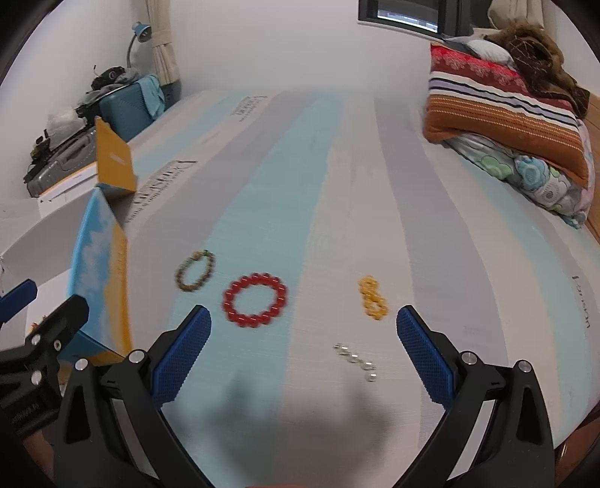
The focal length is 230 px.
How far off is the spot at 163,368 from whoever took this picture?

6.0 cm

quick q: the spot at 405,91 under 200 cm from the cam?

yes

Depth of the spot at 234,405 from the viewer?

17.9 cm

In this photo, does the spot at 212,307 lie less than 50 cm from the point the shot was taken from?

yes

Which object, the spot at 122,169 or the spot at 302,301, has more distance to the camera?

the spot at 122,169

